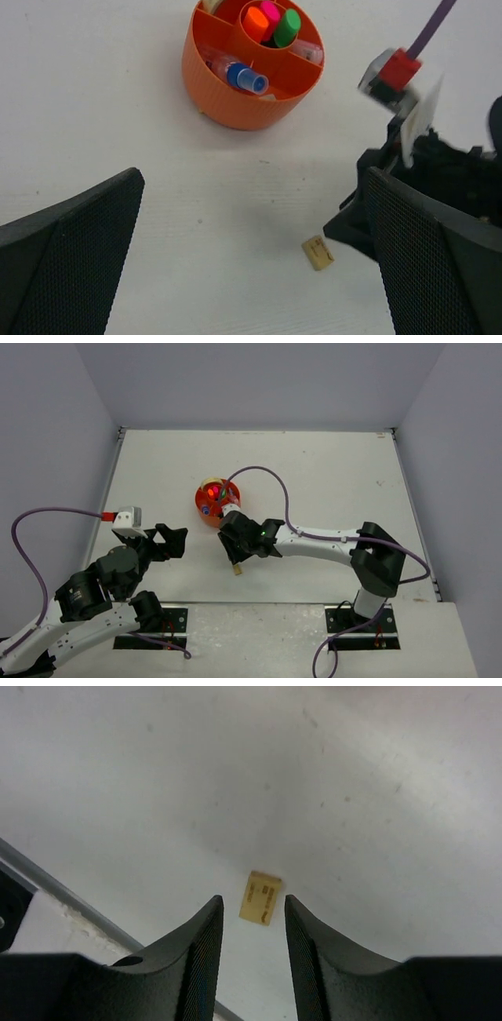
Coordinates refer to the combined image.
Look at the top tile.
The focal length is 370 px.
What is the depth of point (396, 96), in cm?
24.1
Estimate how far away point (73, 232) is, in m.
0.098
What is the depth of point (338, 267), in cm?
41.5
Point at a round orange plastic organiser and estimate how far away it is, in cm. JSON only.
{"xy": [235, 98], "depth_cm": 35.6}
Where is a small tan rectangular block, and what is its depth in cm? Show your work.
Position in the image: (317, 252)
Opposite edges: (309, 238), (325, 267)
Size in pixels = √((325 - 309)² + (267 - 238)²) = 33 px
Real size ≈ 3.5 cm
Depth = focal length · real size / size in pixels = 370 · 3.5 / 33 = 39.2 cm
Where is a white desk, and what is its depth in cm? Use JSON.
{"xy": [74, 46], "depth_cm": 40.9}
